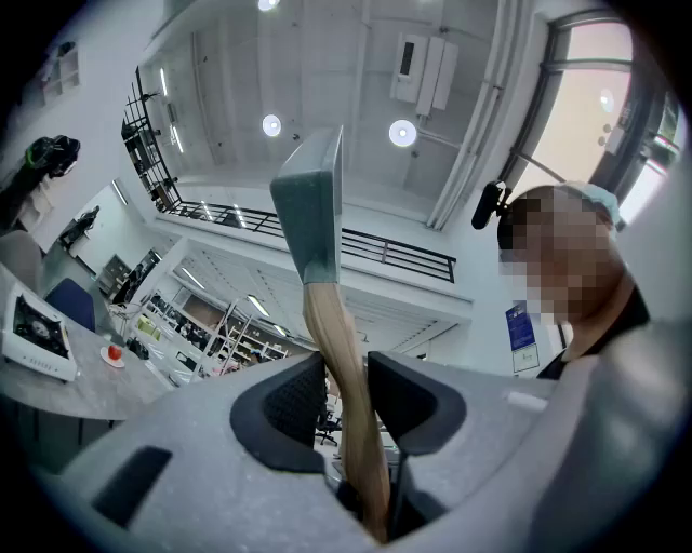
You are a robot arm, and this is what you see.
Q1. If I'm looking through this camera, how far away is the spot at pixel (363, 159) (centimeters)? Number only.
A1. 346

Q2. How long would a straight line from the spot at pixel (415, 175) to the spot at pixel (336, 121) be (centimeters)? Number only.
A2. 222

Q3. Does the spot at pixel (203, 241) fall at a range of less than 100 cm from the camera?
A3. nope

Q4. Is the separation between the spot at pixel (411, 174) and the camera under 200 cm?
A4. nope

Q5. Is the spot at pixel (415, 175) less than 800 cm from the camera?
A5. yep

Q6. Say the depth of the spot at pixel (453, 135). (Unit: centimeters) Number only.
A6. 227

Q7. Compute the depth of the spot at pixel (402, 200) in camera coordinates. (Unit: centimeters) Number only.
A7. 395

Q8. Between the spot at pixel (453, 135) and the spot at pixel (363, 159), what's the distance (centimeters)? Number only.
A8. 205

